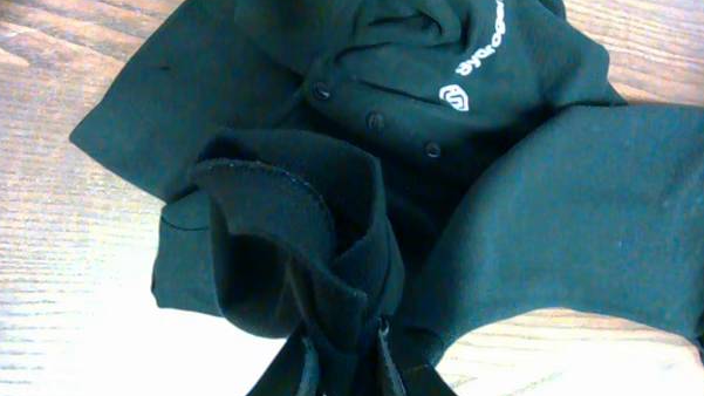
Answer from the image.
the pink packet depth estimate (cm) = pink packet not visible
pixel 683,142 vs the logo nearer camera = logo
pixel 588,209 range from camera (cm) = 28.6
